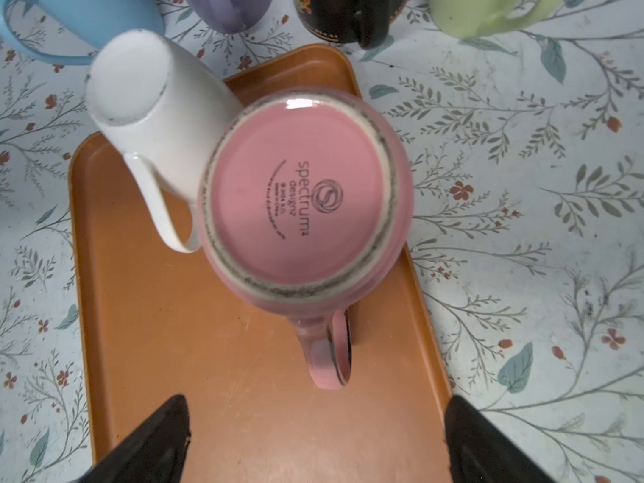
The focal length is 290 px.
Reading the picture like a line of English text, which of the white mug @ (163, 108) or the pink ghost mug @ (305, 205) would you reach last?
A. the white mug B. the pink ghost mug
B.
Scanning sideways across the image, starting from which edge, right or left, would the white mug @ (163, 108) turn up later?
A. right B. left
A.
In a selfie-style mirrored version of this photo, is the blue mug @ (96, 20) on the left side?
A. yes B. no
B.
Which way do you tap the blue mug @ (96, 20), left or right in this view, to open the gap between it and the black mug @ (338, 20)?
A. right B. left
B.
